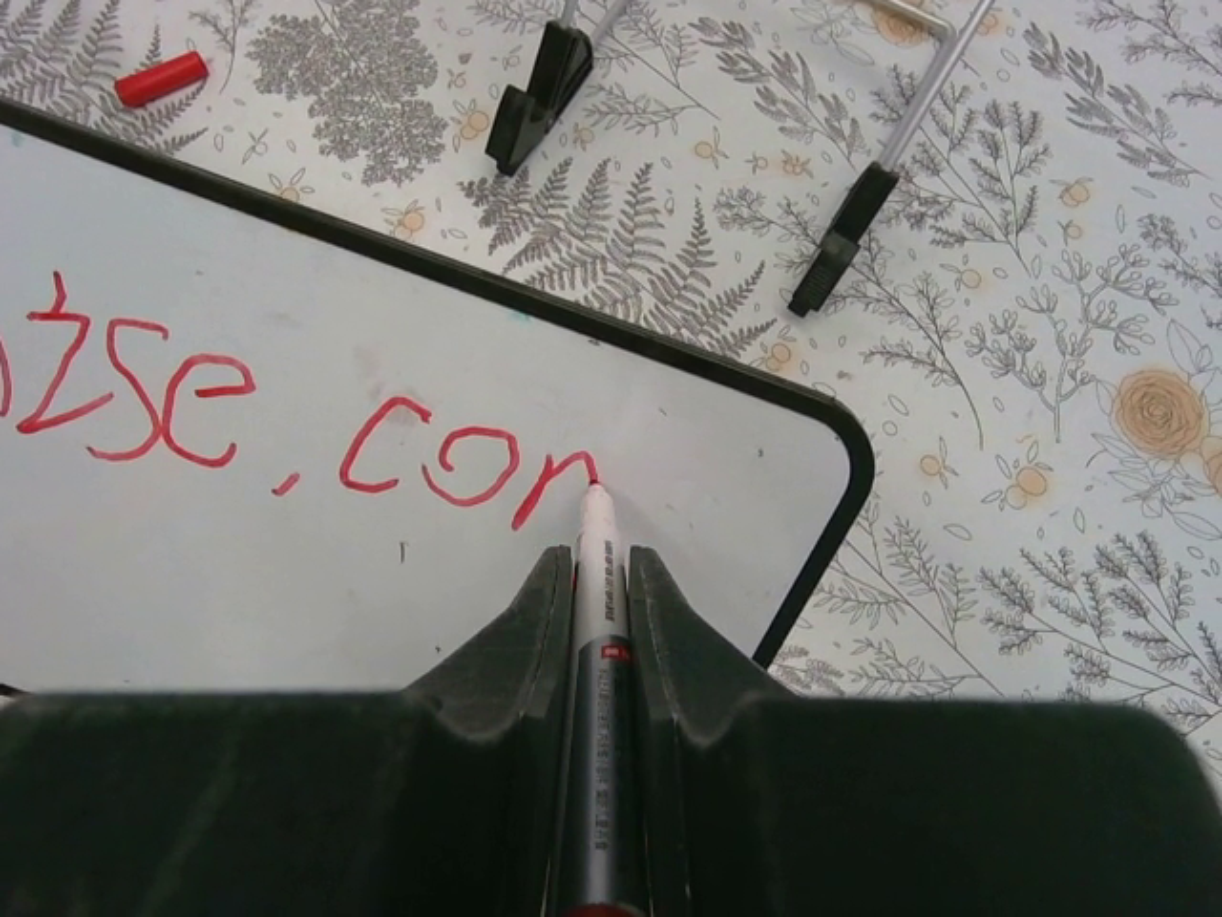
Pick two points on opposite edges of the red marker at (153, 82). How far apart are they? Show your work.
Physical span: about 4.2 cm
Edges: (119, 96), (205, 63)
Span in the image = sqrt((205 - 119)^2 + (96 - 63)^2) = 92 px
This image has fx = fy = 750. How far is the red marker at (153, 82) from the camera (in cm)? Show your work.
Distance = focal length * physical span / span in the image = 750 * 4.2 / 92 = 34.2 cm
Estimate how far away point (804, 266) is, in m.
0.334
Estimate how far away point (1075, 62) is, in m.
0.358
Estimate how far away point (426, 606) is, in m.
0.211
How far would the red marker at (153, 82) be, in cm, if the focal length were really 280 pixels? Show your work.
Distance = focal length * physical span / span in the image = 280 * 4.2 / 92 = 12.8 cm
